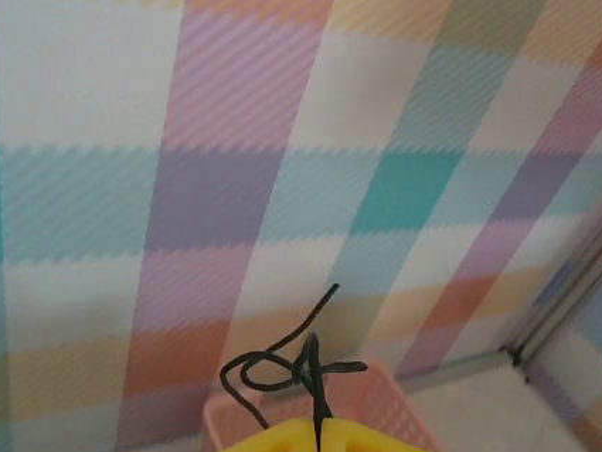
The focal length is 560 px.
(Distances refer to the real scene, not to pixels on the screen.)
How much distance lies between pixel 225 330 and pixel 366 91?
9.63 inches

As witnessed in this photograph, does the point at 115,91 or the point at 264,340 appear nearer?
the point at 115,91

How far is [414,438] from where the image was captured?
56.6 cm

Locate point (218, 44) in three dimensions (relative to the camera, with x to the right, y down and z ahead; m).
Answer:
(-0.046, -0.101, 0.315)

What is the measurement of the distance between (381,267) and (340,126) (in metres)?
0.189

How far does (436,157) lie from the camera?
1.525 ft

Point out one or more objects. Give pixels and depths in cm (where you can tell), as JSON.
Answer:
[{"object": "black cable", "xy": [295, 369]}, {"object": "pink basket", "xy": [387, 405], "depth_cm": 59.5}]

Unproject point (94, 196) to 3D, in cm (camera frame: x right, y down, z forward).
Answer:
(-12.7, -1.8, 34.5)

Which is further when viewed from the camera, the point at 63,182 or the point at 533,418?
the point at 533,418

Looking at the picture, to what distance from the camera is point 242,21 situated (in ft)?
1.022

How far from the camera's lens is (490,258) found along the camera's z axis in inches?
24.74

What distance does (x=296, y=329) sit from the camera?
545 mm

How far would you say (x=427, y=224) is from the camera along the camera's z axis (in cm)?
52.5

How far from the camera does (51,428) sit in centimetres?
47.9

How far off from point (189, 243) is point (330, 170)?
118mm

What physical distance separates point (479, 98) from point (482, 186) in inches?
4.30

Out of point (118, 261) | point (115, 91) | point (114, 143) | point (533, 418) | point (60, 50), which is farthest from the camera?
point (533, 418)

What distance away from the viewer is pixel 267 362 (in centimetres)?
56.1
